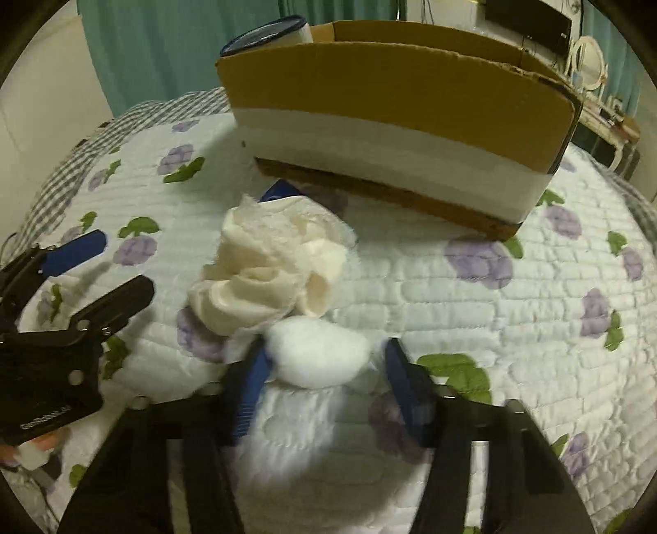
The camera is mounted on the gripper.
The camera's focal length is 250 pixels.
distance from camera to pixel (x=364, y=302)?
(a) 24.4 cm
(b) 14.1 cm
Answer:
b
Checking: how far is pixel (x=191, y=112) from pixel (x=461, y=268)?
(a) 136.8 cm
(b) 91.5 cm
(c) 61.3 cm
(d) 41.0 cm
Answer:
d
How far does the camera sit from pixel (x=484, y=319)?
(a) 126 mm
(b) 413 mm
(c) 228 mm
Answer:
a
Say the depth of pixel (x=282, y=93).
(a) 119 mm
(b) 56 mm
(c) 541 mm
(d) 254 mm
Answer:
a
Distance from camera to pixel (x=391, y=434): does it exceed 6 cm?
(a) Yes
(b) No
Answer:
a
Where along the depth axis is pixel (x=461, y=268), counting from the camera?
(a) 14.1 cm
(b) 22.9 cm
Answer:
a
